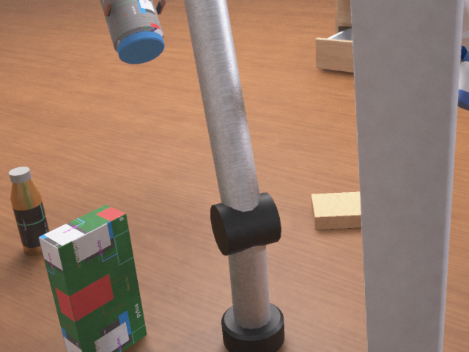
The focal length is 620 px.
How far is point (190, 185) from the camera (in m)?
1.14
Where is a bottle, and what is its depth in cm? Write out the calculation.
Position in the image: (28, 210)
Endpoints: (18, 167), (40, 255)
Size in pixels = √((40 − 18)² + (255 − 167)²) = 91 px
Actual size ≈ 14.1 cm
Distance = focal length × actual size / size in pixels = 620 × 14.1 / 91 = 96.1 cm
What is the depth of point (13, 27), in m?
2.56
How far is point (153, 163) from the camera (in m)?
1.24
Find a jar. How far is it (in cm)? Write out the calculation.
Position in the image: (135, 30)
Endpoints: (110, 36), (159, 22)
Size in pixels = √((159 − 110)² + (36 − 22)²) = 51 px
Actual size ≈ 8.1 cm
Distance = focal length × actual size / size in pixels = 620 × 8.1 / 51 = 98.5 cm
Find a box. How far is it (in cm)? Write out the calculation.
Position in the image: (94, 282)
Endpoints: (53, 293), (135, 272)
Size in pixels = √((135 − 53)² + (293 − 272)²) = 85 px
Actual size ≈ 9.6 cm
Distance = focal length × actual size / size in pixels = 620 × 9.6 / 85 = 70.0 cm
